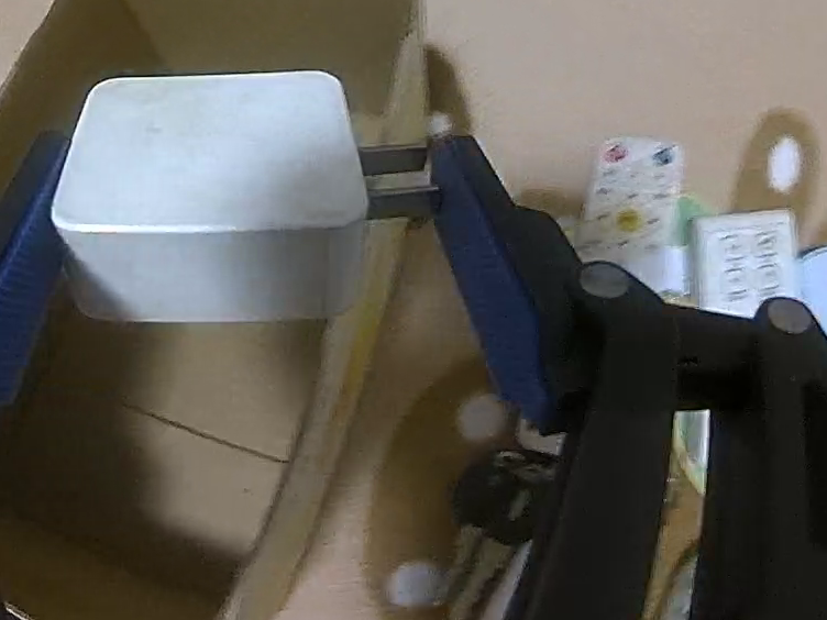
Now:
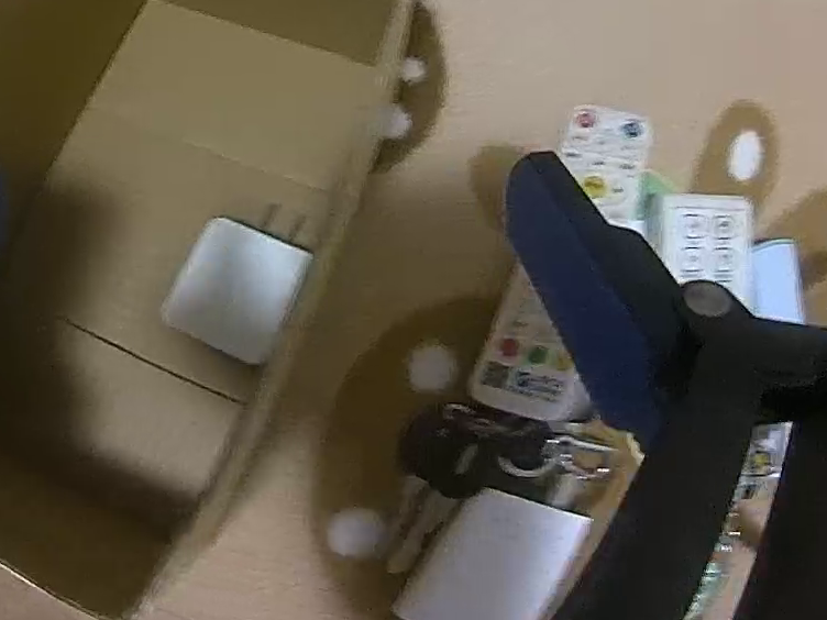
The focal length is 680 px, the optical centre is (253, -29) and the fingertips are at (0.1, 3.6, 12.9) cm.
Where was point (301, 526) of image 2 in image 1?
[362, 583]
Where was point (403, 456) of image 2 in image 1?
[456, 507]
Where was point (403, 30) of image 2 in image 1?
[418, 84]
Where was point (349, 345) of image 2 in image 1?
[396, 402]
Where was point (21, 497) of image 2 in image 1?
[78, 571]
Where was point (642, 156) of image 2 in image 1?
[676, 182]
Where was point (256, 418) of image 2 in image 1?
[299, 476]
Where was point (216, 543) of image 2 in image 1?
[284, 608]
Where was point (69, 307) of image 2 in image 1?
[124, 390]
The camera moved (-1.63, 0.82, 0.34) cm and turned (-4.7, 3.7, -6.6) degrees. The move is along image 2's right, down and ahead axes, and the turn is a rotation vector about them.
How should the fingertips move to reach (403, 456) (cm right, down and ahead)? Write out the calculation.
Same point in image 1: (456, 507)
Lens distortion: too large to triangulate
Depth ≈ 20.9 cm
Right of the camera ≈ 5.8 cm
Down from the camera ≈ 18.8 cm
Offset = (right, down, depth) - fingertips = (5.8, 18.8, 20.9) - (0.1, 3.6, 12.9) = (5.7, 15.2, 8.0) cm
Between the fingers? no
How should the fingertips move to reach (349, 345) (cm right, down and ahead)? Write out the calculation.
Same point in image 1: (396, 402)
Lens distortion: noticeable, but triangulation still works here
Corrected for the turn = (396, 402) rotated by (4.7, -3.7, 6.6) degrees = (301, 334)
Shift in x = 301 - 349 = -48 px
Pixels from centre = 301 - 253 = 48 px
Depth = (focal length * move right - pixels from centre * move ahead) / shift = (680 * (-1.63) - 48 * 0.34) / (-48) = (-1108.4 - 16.32) / (-48) = -1124.72 / (-48) = 23.4 cm
Right of the camera ≈ 3.8 cm
Down from the camera ≈ 14.5 cm
Offset = (right, down, depth) - fingertips = (3.8, 14.5, 23.4) - (0.1, 3.6, 12.9) = (3.7, 10.9, 10.5) cm
Between the fingers? no
